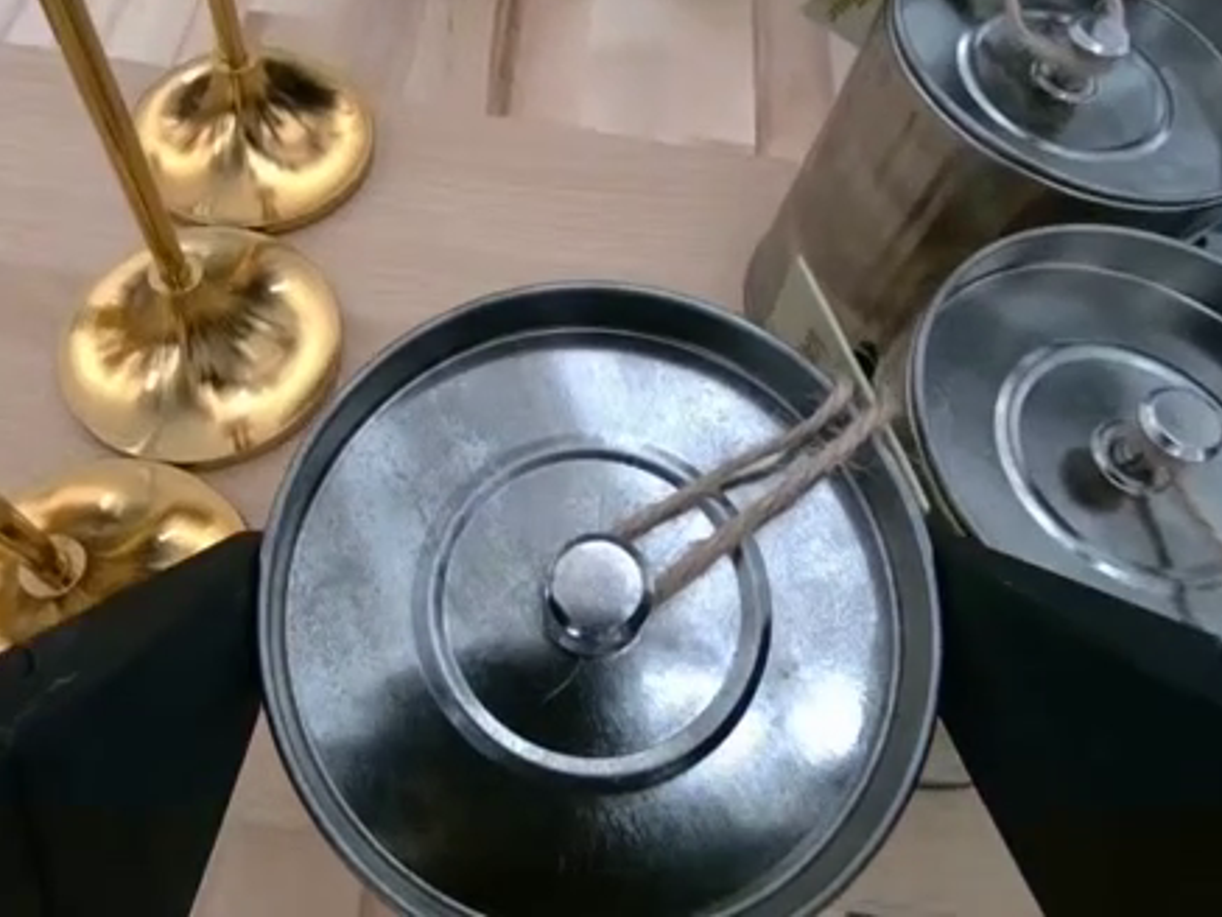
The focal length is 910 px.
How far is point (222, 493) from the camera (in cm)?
20.7
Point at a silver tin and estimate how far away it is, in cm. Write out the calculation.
Location: (543, 775)
Edges: (261, 601), (935, 601)
Apparent size = 935 - 261 = 674 px
Physical size ~ 7.2 cm
Depth = focal length * physical size / apparent size = 910 * 7.2 / 674 = 9.7 cm
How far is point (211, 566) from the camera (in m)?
0.094
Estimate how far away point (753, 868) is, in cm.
9.2
